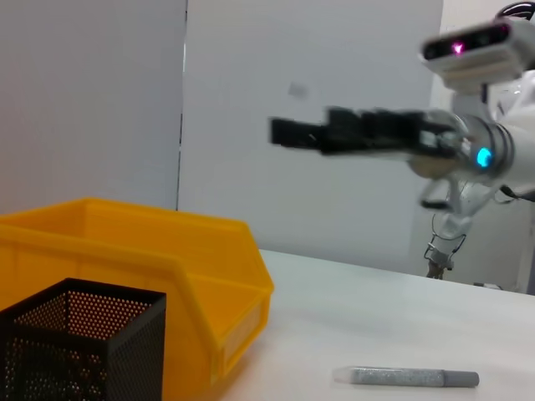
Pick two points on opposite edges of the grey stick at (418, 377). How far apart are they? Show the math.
Physical size ≈ 12.9 cm
Edge pixels: (333, 375), (479, 379)
Apparent size = √((479 − 333)² + (379 − 375)²) = 146 px
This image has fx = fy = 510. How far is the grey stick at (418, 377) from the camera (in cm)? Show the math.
Distance = focal length × physical size ÷ apparent size = 510 × 12.9 ÷ 146 = 45.1 cm
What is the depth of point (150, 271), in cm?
37.5
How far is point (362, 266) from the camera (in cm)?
78.9
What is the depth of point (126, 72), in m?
0.713
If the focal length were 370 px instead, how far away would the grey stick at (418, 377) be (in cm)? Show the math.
Distance = focal length × physical size ÷ apparent size = 370 × 12.9 ÷ 146 = 32.7 cm
